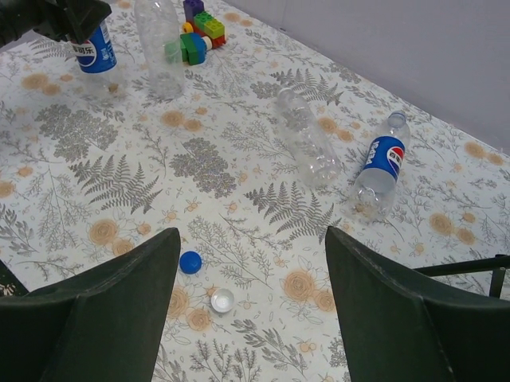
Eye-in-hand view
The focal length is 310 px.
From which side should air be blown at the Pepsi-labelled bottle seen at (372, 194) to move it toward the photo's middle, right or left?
Right
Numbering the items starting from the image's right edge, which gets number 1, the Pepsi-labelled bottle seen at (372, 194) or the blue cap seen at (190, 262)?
The Pepsi-labelled bottle
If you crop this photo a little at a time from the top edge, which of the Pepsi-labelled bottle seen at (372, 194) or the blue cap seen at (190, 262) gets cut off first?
The Pepsi-labelled bottle
